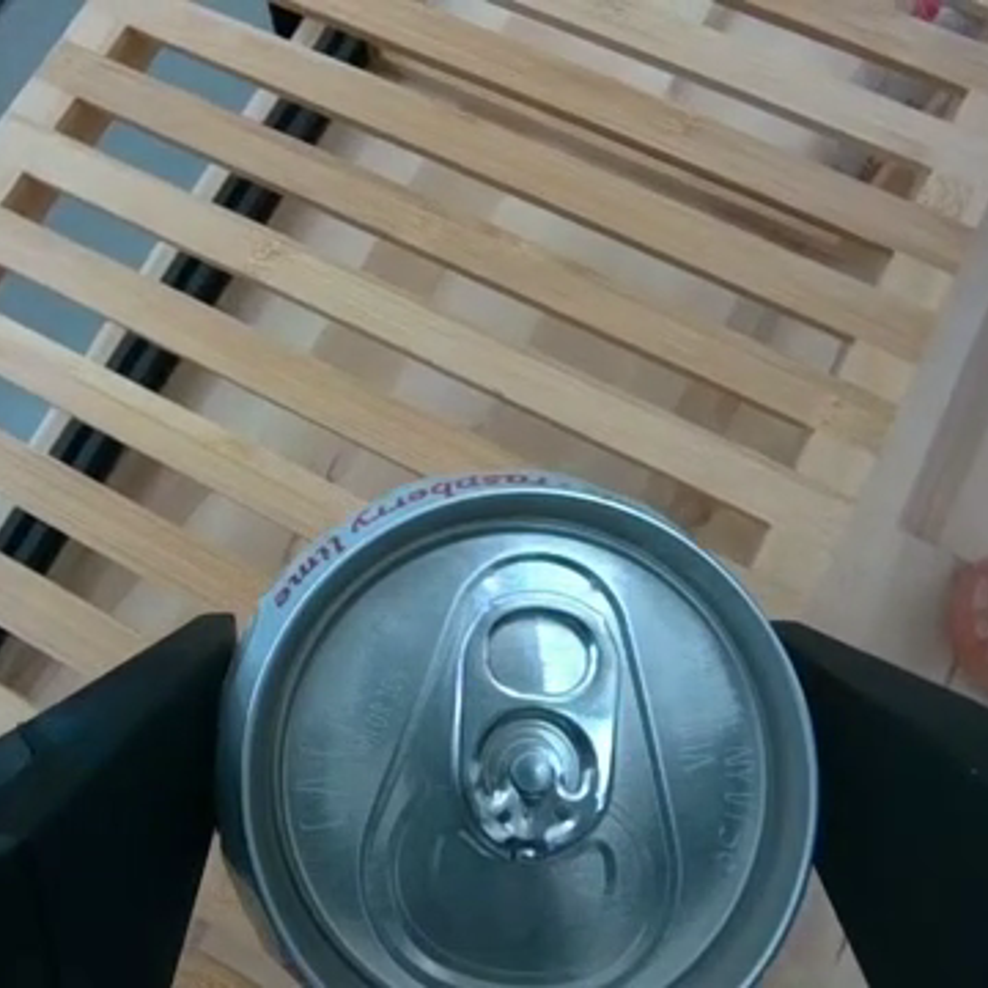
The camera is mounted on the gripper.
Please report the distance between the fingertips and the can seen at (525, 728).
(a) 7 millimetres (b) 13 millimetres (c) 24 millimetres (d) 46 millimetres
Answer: c
